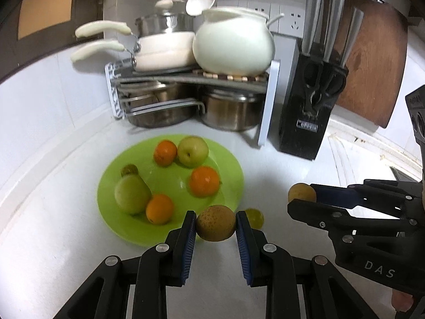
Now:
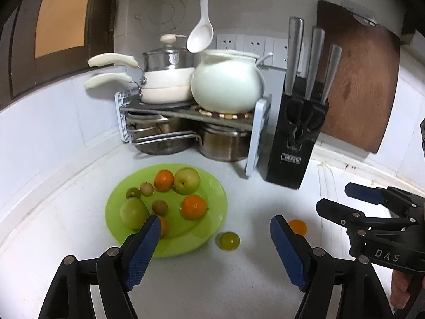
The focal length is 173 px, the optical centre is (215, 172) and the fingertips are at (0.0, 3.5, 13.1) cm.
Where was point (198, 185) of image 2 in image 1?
[206, 156]
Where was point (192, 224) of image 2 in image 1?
[203, 202]
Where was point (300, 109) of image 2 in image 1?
[319, 72]
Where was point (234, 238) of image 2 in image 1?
[256, 215]
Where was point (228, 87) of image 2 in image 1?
[236, 46]
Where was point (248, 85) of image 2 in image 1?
[259, 45]
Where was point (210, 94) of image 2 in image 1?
[216, 54]
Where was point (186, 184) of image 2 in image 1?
[193, 156]
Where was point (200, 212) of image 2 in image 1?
[213, 187]
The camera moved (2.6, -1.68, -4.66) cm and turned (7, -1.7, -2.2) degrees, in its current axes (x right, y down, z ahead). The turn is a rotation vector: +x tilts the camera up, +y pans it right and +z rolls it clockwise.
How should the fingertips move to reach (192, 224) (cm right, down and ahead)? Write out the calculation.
In image 1: (203, 202)
Lens distortion: too large to triangulate
Estimated depth ≈ 26.7 cm
Right of the camera ≈ -3.8 cm
Down from the camera ≈ 8.5 cm
From the fingertips = (right, down, depth) - fingertips = (-3.8, 8.5, 26.7) - (0.0, 3.5, 13.1) = (-3.8, 5.0, 13.6) cm
Is that point where the fingertips would close? no
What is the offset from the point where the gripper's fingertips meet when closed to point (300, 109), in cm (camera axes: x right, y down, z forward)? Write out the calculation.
In image 1: (319, 72)
Lens distortion: too large to triangulate
Estimated depth ≈ 25.0 cm
Right of the camera ≈ 14.1 cm
Down from the camera ≈ -10.4 cm
From the fingertips = (right, down, depth) - fingertips = (14.1, -10.4, 25.0) - (0.0, 3.5, 13.1) = (14.1, -13.9, 11.9) cm
Is that point where the fingertips would close? no
